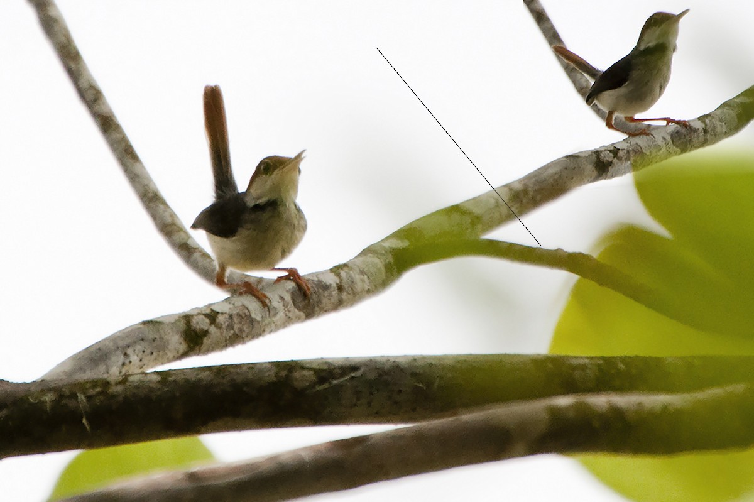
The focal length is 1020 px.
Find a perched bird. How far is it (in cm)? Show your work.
Position in the image: (250, 210)
Edges: (218, 87), (268, 304)
Apparent size = √((268 − 218)² + (304 − 87)²) = 223 px
Real size ≈ 9.8 cm
Distance = focal length × real size / apparent size = 1020 × 9.8 / 223 = 44.8 cm
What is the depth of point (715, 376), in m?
0.183
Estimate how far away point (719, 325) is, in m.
0.180
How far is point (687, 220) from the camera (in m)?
0.181
